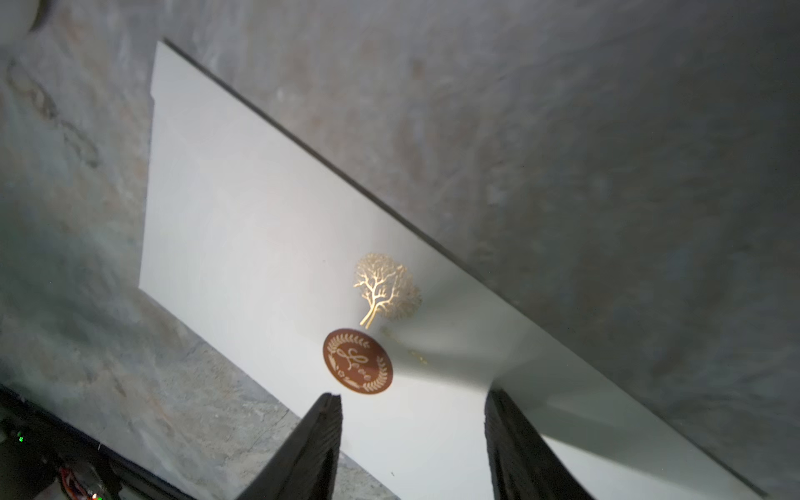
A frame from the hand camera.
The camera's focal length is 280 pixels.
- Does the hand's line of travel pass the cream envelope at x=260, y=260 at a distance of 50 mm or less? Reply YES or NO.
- NO
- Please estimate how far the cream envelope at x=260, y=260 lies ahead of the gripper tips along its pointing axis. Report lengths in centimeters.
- ~3.1 cm
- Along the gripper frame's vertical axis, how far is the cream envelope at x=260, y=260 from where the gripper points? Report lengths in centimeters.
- 3.6 cm up
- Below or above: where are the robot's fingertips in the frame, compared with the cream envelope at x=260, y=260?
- below
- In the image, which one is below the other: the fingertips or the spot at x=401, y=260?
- the fingertips
